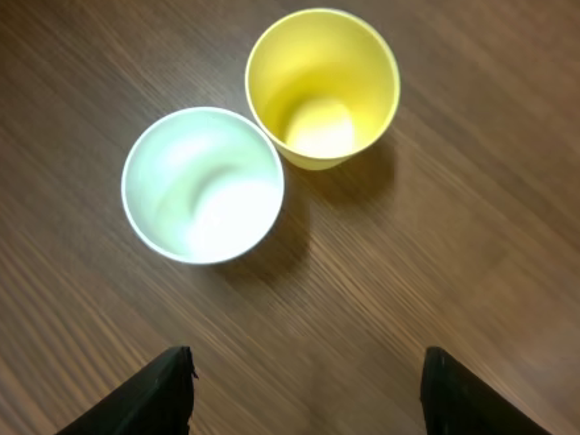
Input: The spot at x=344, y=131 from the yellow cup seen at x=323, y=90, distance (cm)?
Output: around 3.1 cm
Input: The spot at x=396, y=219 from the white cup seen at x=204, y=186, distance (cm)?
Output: around 13.1 cm
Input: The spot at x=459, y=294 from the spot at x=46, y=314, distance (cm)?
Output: around 27.4 cm
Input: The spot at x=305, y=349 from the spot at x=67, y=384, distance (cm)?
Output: around 15.5 cm
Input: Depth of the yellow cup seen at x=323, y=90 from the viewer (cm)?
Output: around 28.4 cm
